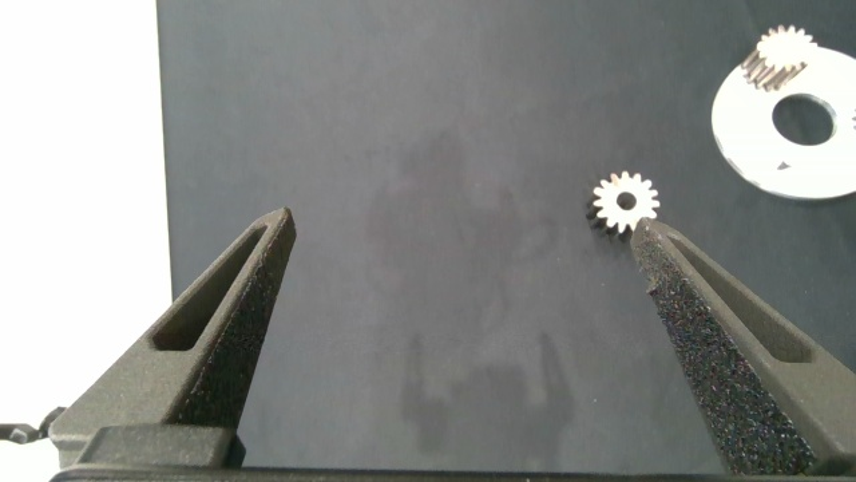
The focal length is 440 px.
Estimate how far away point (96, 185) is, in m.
0.447
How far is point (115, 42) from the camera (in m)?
0.488
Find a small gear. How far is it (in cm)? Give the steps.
Position in the image: (625, 202)
Endpoints: (596, 215), (651, 186)
Apparent span = √((651 − 596)² + (215 − 186)²) = 62 px
Real span ≈ 4.8 cm
Distance = focal length × real span ÷ apparent span = 440 × 4.8 ÷ 62 = 34.1 cm
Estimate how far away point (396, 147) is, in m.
0.413
